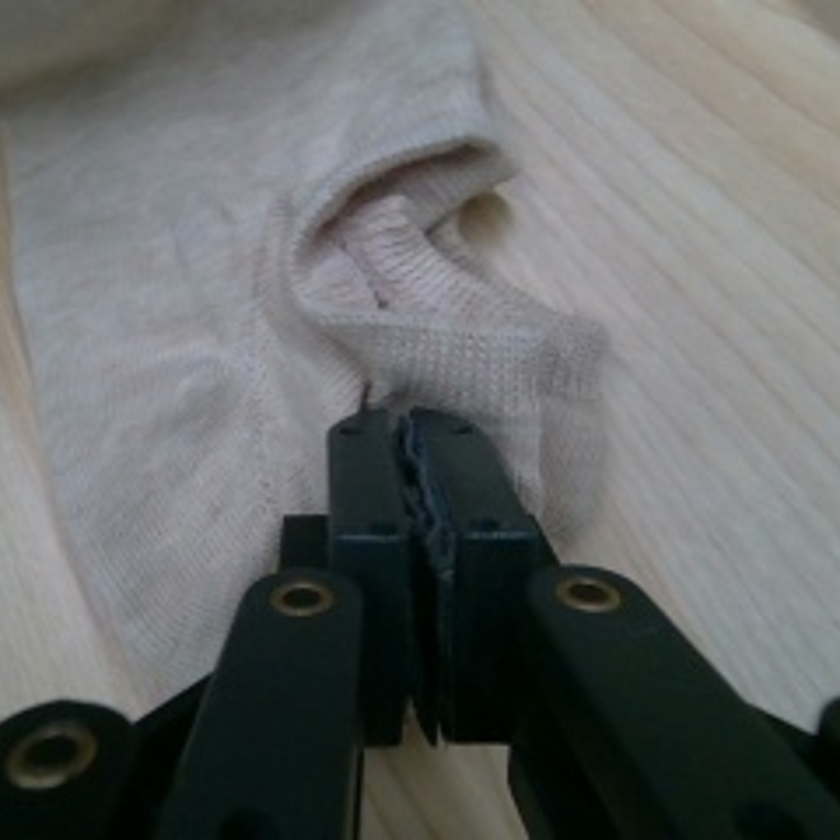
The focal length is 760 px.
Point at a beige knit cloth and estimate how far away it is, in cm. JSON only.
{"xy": [253, 148], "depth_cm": 12.7}
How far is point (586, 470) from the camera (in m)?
0.10
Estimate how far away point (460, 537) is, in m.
0.07
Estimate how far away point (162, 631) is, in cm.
9.9
